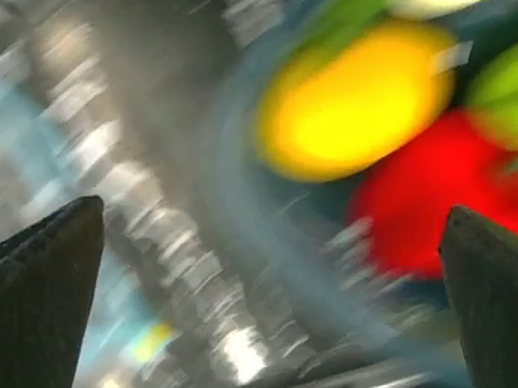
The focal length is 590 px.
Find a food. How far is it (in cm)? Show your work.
Position in the image: (355, 101)
Edges: (257, 146), (449, 63)
Apparent size = √((449 - 257)² + (146 - 63)²) = 209 px
Real size ≈ 9.8 cm
Distance from the camera = focal length · real size / apparent size = 590 · 9.8 / 209 = 27.7 cm
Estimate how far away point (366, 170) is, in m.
0.320
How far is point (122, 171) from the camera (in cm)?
34.5
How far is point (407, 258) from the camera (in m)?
0.293
